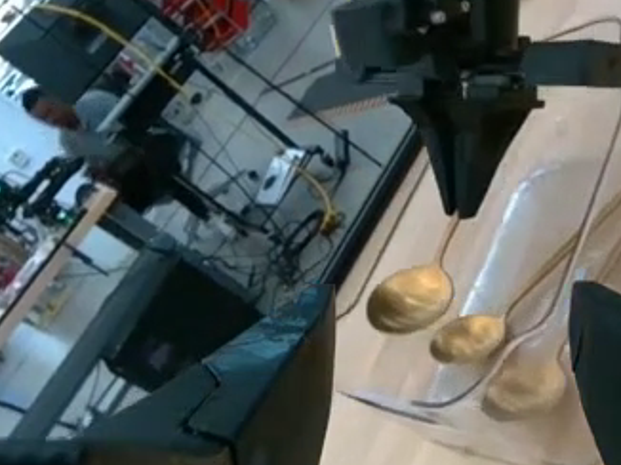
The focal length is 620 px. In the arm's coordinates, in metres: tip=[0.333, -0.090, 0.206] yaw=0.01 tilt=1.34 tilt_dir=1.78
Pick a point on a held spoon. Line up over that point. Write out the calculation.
Held spoon: at (410, 300)
Going straight down, the gripper lands: below the image
Gap right in the image ≈ -0.100 m
Gap up in the image ≈ 0.160 m
Image right, in the arm's axes = (cos(yaw), sin(yaw)) = (cos(0.01), sin(0.01)) = (1.000, 0.010)
Image up, in the arm's axes = (-sin(yaw), cos(yaw)) = (-0.010, 1.000)
Move = gap right · image right + gap up · image up = -0.100 · (1.000, 0.010) + 0.160 · (-0.010, 1.000) = (-0.102, 0.159) m
New position = tip + move = (0.333, -0.090) + (-0.102, 0.159) = (0.231, 0.069) m
Distance to move = √((-0.102)² + 0.159²) = 0.189 m
Lined up already (within 0.02 m)? 0.189 ≥ 0.02, so no
